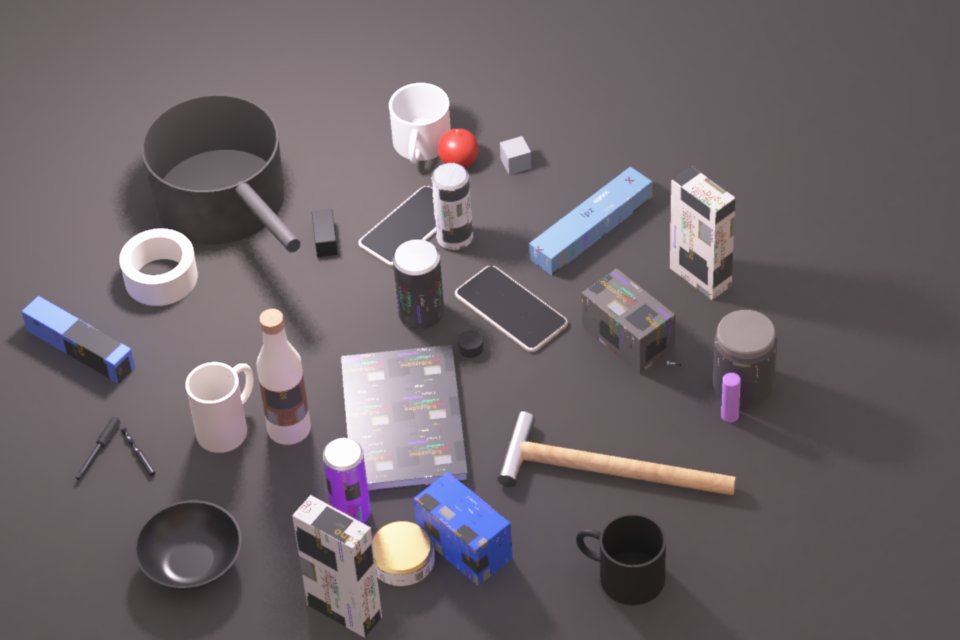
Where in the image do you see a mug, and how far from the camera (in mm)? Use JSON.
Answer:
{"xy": [419, 121], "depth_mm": 3895}

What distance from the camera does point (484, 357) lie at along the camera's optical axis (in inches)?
141.28

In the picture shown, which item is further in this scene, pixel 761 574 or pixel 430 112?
pixel 430 112

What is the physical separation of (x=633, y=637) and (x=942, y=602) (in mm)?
400

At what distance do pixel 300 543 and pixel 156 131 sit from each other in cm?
82.9

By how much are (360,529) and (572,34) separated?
3.756ft

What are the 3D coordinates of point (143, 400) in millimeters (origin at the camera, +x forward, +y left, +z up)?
(3565, 469, -112)

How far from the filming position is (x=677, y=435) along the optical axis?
11.427 ft

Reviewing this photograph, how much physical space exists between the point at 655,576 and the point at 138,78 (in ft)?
4.125

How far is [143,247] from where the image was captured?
3.707 meters

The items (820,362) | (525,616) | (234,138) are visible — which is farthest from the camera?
(234,138)

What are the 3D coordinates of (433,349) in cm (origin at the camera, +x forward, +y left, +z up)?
(357.9, 6.5, -4.1)

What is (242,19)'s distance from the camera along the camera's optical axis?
13.348ft

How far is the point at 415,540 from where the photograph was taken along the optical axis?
3344 mm

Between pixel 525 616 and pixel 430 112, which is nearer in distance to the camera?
pixel 525 616

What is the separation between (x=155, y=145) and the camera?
3.785 meters

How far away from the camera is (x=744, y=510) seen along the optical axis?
133.69 inches

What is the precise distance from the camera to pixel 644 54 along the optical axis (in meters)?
3.975
